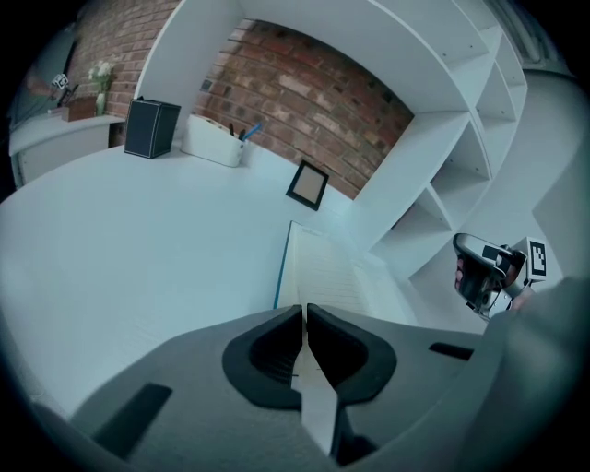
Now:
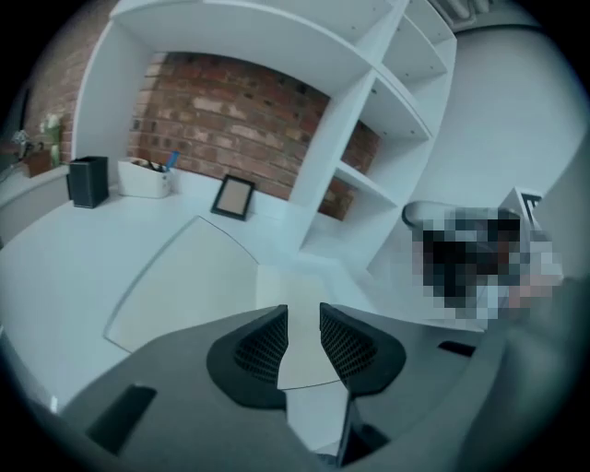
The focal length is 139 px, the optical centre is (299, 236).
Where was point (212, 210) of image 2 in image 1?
[287, 193]
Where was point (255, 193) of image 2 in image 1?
[326, 185]
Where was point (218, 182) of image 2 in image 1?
[295, 165]
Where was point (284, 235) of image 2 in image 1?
[348, 233]
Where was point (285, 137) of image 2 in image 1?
[363, 138]
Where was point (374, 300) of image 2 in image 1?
[415, 308]
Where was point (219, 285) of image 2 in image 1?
[322, 273]
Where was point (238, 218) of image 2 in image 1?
[311, 206]
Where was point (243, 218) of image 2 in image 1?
[316, 207]
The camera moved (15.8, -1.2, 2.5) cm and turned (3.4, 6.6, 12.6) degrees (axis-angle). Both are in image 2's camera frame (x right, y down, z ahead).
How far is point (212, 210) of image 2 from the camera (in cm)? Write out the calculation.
Same point in image 1: (287, 193)
Lens distortion: too large to triangulate
Estimated depth ≈ 37.8 cm
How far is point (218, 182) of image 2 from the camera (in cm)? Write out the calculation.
Same point in image 1: (295, 165)
Lens distortion: too large to triangulate
Estimated depth ≈ 43.1 cm
